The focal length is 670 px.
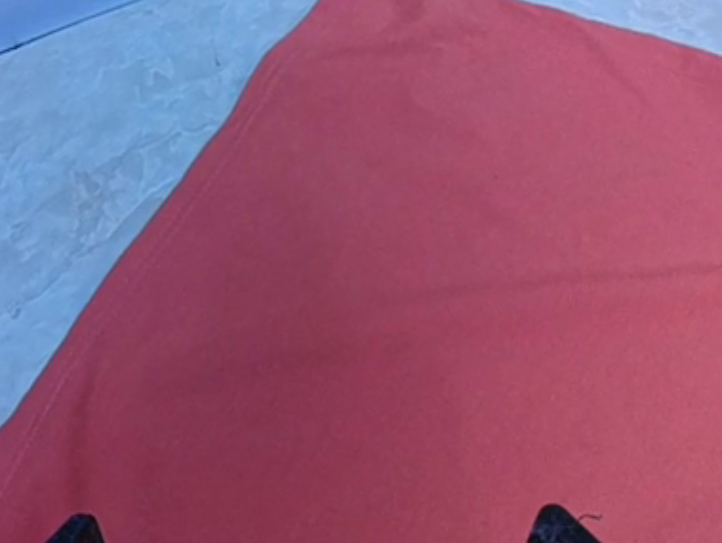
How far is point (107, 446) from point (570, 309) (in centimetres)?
19.5

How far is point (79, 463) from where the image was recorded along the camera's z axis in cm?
25.1

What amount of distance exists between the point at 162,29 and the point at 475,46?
7.64 inches

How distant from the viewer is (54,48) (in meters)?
0.40

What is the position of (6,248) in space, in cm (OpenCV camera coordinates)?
(-18.1, -0.9, 31.2)

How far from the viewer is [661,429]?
9.35 inches

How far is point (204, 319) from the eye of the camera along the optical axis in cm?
28.1

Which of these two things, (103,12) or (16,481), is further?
(103,12)

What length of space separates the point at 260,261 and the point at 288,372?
5.4 centimetres

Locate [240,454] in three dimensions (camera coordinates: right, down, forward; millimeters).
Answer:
(-45, 70, 249)

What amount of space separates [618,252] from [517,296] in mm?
51

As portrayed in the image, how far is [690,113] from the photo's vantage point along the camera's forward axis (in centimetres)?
31.4

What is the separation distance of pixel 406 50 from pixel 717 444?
24.8cm

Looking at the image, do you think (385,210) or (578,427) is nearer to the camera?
(578,427)

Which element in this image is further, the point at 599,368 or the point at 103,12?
the point at 103,12

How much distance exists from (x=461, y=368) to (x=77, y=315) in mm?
172

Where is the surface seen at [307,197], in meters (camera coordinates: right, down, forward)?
(-0.025, -0.034, 0.308)

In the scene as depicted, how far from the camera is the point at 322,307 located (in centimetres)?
27.9

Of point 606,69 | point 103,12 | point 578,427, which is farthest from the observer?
point 103,12

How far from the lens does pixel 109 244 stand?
308 millimetres

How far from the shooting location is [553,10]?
361mm

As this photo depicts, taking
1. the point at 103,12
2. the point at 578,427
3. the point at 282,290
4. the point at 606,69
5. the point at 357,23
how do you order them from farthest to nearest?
the point at 103,12 > the point at 357,23 > the point at 606,69 > the point at 282,290 > the point at 578,427

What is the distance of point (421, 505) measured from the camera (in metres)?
0.23
